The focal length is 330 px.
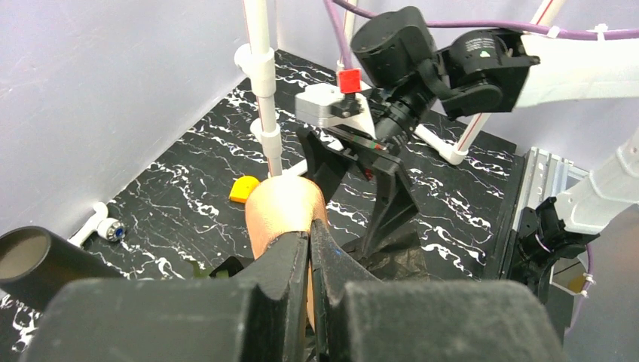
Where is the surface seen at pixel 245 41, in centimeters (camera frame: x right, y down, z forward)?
(-17.5, -36.6, 83.0)

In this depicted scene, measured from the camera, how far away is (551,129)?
0.74m

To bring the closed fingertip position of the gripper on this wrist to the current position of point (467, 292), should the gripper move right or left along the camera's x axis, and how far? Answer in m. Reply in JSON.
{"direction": "right", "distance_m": 0.018}

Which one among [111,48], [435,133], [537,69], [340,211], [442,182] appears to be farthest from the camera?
[435,133]

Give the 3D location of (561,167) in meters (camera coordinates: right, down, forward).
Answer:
(0.596, -0.041, 0.773)

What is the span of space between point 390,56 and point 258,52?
6.80 inches

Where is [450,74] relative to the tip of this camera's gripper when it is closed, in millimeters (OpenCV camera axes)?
(143, -130, 182)

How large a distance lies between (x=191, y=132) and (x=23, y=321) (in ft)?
1.51

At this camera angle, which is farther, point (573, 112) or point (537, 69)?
point (573, 112)

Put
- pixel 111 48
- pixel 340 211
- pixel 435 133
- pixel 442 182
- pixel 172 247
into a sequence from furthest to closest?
pixel 435 133
pixel 442 182
pixel 340 211
pixel 172 247
pixel 111 48

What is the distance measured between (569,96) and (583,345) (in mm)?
473

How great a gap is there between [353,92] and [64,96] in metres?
0.47

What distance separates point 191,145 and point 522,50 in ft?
2.13

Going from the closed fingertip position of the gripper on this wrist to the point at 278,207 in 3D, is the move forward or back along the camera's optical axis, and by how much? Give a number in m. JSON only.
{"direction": "back", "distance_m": 0.026}

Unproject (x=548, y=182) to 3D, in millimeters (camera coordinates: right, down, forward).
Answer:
(545, -5, 746)

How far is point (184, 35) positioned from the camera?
65.1 cm

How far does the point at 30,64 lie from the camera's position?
1.429 ft

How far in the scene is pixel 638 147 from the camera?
40.4 cm

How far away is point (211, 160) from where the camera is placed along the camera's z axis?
724 millimetres

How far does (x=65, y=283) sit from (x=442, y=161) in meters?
0.73

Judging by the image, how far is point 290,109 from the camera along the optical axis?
2.720ft

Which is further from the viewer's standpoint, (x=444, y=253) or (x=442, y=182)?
(x=442, y=182)

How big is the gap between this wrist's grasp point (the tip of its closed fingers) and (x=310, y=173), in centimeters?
25.4

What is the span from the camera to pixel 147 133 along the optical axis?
0.67 m

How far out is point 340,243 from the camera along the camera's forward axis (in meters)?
0.63

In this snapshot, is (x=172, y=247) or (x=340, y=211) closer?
(x=172, y=247)

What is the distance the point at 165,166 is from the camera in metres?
0.71
